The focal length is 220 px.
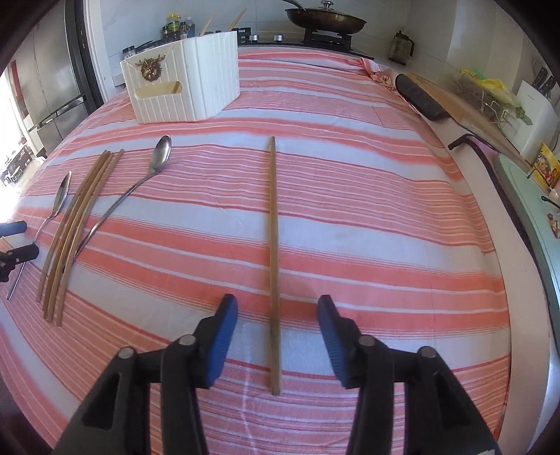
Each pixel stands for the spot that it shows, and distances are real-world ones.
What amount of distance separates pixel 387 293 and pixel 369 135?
8.05 inches

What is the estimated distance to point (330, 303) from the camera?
10.6cm

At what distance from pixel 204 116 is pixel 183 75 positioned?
0.231ft

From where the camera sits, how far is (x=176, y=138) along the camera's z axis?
225mm

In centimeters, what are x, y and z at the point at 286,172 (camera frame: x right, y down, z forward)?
(1.0, -6.4, 18.9)

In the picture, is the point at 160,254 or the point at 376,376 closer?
the point at 376,376

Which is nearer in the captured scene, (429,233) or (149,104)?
(429,233)

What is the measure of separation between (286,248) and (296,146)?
123mm

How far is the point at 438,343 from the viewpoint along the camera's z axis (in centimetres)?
10.6

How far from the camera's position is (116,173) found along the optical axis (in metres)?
0.195

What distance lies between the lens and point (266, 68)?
0.413 metres

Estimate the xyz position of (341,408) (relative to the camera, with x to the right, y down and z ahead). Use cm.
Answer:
(3.7, 9.4, 9.0)

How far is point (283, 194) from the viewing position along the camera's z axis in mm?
174

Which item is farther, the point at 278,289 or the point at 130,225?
the point at 130,225

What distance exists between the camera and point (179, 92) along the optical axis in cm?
20.9

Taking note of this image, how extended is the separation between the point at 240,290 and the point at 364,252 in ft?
0.295

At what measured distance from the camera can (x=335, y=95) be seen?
30.8 centimetres

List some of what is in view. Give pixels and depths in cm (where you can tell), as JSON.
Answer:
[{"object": "fridge", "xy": [52, 87]}, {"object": "striped cloth", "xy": [368, 209], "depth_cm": 16.6}, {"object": "pale green board", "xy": [525, 195]}, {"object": "white ribbed utensil holder", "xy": [185, 87], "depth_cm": 20.2}, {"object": "single chopstick", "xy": [274, 245], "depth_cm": 14.8}, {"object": "stove", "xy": [328, 40]}]
